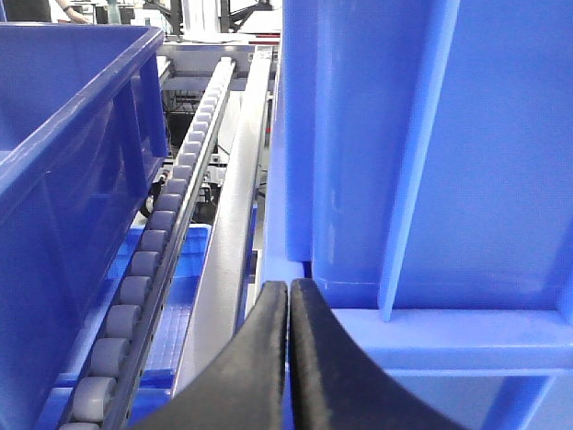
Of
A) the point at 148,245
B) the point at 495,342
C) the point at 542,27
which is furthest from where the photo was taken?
the point at 148,245

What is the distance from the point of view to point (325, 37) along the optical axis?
0.119 meters

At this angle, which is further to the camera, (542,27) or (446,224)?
(446,224)

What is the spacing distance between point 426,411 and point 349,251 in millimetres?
96

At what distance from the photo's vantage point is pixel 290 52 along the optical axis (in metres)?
0.142

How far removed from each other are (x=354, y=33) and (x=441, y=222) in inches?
2.75

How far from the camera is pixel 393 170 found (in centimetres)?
13.9

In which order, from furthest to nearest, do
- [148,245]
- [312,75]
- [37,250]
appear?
[148,245]
[37,250]
[312,75]

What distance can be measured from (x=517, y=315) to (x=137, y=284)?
332mm

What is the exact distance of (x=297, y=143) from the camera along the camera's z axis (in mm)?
158

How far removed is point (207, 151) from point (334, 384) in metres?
0.631

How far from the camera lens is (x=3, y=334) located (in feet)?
0.849

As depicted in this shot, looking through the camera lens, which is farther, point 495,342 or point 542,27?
point 495,342

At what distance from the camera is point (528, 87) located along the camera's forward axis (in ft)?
0.395

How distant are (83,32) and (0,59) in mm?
115

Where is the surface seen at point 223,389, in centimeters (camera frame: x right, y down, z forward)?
(-0.9, 2.6, 7.0)

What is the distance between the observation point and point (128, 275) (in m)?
0.435

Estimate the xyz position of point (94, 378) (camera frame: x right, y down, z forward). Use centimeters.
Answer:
(-14.0, 12.0, 34.0)

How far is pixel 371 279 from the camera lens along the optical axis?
0.542 ft

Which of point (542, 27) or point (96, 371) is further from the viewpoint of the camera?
point (96, 371)

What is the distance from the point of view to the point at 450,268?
0.164 meters

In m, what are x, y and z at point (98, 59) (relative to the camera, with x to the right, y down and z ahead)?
(-0.233, -0.194, 0.564)

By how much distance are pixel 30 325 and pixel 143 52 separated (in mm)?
299
